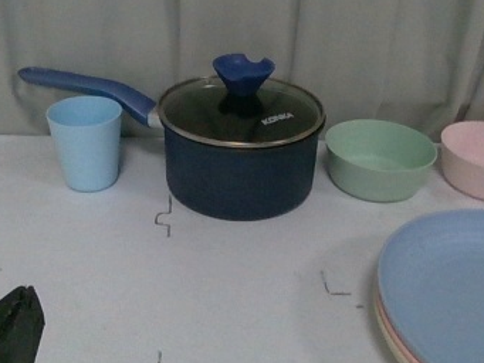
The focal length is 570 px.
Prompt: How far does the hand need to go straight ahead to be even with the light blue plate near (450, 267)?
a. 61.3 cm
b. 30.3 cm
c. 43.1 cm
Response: b.

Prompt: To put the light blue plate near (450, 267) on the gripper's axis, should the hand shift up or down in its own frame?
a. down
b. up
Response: a.

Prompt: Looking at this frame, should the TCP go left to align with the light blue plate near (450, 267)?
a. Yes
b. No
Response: b.

